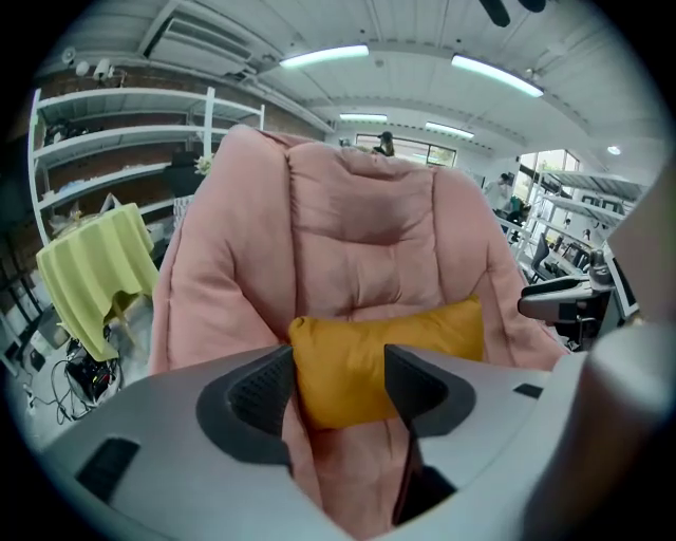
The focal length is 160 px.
Need depth of point (277, 277) from the camera.
(A) 22.3 cm
(B) 2.6 cm
(C) 5.4 cm
(D) 11.0 cm
=> A
Which is closer: point (324, 336), point (395, 206)?
(A) point (395, 206)
(B) point (324, 336)
=> B
What is the distance between the camera and point (440, 229)?
(A) 7.9 cm
(B) 76.5 cm
(C) 16.8 cm
(D) 35.9 cm
=> D
Which object lies further away from the lens, point (258, 188) or point (471, 257)?
(A) point (471, 257)
(B) point (258, 188)
=> A
Give me the depth of point (302, 231).
(A) 13.4 cm
(B) 133.8 cm
(C) 62.2 cm
(D) 28.9 cm
=> D
How far do you reckon point (277, 277) is from point (302, 231)?
(A) 16.0 cm
(B) 7.1 cm
(C) 10.7 cm
=> C
distance point (471, 257) and point (258, 188)
(A) 12.1 cm
(B) 44.5 cm
(C) 85.3 cm
(D) 23.2 cm
=> B
